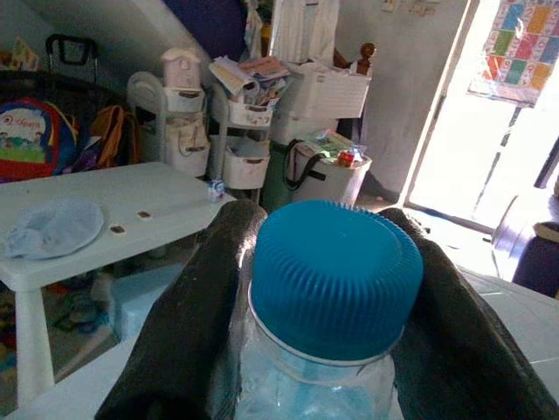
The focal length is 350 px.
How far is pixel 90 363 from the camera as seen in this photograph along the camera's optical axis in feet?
0.85

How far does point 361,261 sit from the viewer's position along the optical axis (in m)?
0.06

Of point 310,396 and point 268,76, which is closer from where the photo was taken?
point 310,396

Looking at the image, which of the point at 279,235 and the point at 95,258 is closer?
the point at 279,235

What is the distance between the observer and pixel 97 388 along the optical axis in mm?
244

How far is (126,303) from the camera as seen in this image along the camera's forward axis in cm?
101.2

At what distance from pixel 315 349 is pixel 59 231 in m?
0.92

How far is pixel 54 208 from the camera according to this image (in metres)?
0.87

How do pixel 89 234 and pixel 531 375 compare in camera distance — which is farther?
pixel 89 234

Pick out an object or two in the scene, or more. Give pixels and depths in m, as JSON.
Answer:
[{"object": "ribbed blue cap", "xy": [336, 273], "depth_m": 0.059}]

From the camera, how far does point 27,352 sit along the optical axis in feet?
2.56

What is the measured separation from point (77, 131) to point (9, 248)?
604 mm

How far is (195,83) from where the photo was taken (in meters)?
1.39

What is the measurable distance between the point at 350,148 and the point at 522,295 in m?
1.20

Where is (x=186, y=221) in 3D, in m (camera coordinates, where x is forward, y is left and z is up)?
(0.992, 0.261, -0.044)

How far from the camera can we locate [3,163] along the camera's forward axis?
41.91 inches

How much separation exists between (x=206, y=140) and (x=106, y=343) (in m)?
0.83

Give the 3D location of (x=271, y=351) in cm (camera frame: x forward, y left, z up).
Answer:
(6.6, 0.2, -2.7)
